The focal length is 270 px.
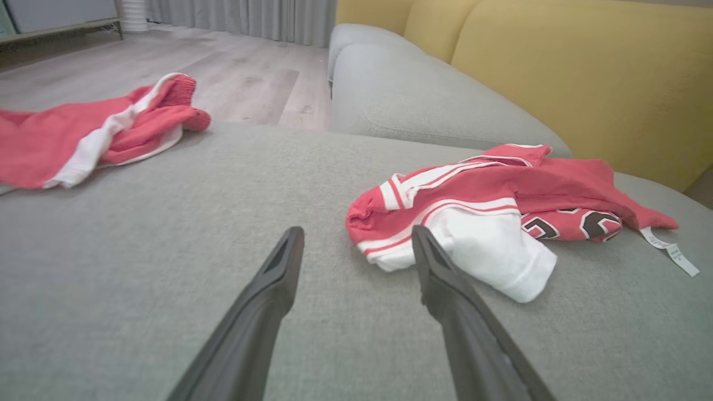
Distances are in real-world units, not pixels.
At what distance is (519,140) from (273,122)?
106.1cm

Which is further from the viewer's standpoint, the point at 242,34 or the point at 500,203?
the point at 242,34

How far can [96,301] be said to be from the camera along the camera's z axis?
147mm

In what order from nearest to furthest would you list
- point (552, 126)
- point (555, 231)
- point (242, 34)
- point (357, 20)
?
point (555, 231) < point (552, 126) < point (357, 20) < point (242, 34)

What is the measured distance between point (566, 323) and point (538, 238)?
7.5 centimetres

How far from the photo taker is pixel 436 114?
60.4 centimetres

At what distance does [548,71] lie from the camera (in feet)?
2.643

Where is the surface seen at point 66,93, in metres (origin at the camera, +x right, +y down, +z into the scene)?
(-1.366, -0.560, 1.197)

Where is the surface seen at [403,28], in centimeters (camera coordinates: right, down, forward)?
(41.8, -163.6, 237.9)

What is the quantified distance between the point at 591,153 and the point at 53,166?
94.9cm

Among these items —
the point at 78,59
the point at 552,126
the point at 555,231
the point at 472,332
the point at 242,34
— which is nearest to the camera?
the point at 472,332

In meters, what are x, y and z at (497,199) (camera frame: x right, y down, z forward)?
(0.121, -0.012, 0.232)

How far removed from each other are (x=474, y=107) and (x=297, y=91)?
4.448 ft

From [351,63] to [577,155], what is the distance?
795mm

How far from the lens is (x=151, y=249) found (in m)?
0.177

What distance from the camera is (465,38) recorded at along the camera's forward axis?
4.344ft

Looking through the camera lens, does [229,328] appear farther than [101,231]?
No

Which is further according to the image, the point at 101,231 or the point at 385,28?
the point at 385,28

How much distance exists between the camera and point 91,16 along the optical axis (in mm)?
1762

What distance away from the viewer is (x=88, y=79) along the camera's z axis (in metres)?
1.373

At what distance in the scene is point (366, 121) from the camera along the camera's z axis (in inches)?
22.92

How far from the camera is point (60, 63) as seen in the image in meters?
1.502

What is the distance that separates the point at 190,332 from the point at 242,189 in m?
0.129
